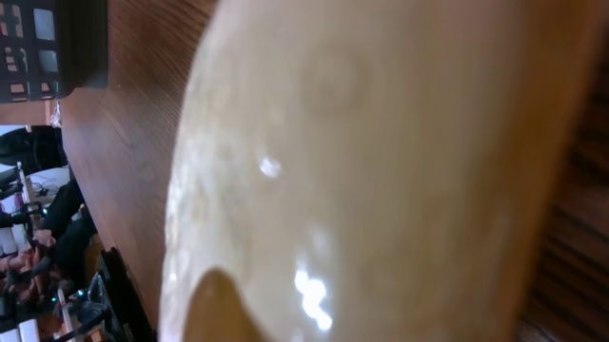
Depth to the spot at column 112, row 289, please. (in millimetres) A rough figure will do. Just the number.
387
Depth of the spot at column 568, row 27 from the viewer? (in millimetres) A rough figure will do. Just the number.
70
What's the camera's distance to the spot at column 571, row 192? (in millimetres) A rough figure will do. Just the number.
74
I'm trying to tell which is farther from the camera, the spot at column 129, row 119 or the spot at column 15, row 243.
spot at column 15, row 243
